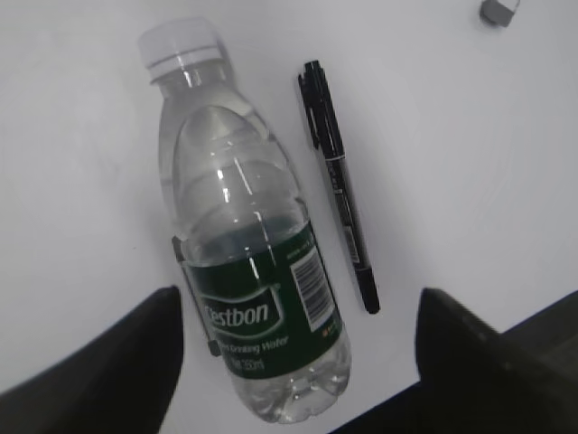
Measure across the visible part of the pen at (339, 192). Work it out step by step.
Real size ≈ 13.7 cm
Endpoints: (307, 63), (369, 312)
Apparent size = √((369 − 307)² + (312 − 63)²) = 257 px
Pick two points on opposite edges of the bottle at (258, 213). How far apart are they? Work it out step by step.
Real size ≈ 5.5 cm
Endpoints: (181, 239), (302, 199)
Apparent size = √((302 − 181)² + (239 − 199)²) = 127 px
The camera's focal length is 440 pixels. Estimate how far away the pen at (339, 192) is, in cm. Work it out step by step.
Depth = focal length × real size / apparent size = 440 × 13.7 / 257 = 23.5 cm
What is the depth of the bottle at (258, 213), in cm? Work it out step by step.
Depth = focal length × real size / apparent size = 440 × 5.5 / 127 = 19.1 cm
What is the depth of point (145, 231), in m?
0.221
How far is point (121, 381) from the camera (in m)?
0.083
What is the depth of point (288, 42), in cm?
22.0
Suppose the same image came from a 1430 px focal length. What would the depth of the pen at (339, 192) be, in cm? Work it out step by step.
Depth = focal length × real size / apparent size = 1430 × 13.7 / 257 = 76.2 cm
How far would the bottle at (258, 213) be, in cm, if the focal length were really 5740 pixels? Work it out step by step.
Depth = focal length × real size / apparent size = 5740 × 5.5 / 127 = 248.6 cm
